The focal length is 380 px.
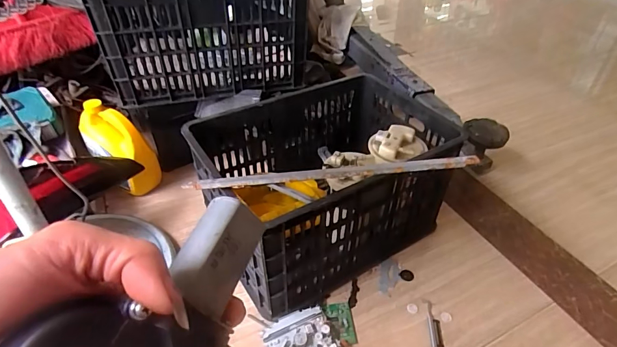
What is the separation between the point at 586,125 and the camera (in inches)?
51.67

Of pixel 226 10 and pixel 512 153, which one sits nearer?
pixel 226 10

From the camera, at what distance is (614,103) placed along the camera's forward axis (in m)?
1.43

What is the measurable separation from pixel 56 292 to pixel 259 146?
31.38 inches

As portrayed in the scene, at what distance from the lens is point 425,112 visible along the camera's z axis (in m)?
0.83

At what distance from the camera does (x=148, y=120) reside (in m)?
1.03

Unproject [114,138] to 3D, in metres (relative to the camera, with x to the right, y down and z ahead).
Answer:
(-0.473, -0.086, 0.966)

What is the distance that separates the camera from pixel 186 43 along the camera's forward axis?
0.87 meters

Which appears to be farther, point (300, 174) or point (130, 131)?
point (130, 131)

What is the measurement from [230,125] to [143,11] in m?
0.28

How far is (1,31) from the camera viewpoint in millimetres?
1033

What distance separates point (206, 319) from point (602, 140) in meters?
1.49

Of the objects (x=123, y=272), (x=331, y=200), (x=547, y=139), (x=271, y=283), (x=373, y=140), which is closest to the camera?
(x=123, y=272)

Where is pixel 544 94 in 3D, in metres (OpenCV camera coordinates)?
(0.925, -0.311, 1.464)

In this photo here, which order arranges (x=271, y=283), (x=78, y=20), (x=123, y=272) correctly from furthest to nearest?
(x=78, y=20)
(x=271, y=283)
(x=123, y=272)

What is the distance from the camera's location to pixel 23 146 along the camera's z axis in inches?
35.12

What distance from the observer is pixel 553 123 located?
1.32 m

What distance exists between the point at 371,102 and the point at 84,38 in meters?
0.86

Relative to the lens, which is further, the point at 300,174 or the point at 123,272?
the point at 300,174

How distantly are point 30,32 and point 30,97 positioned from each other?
8.37 inches

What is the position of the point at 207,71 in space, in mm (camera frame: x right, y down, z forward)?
(-243, -246, 947)

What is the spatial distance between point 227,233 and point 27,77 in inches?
52.09

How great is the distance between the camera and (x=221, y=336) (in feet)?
0.68
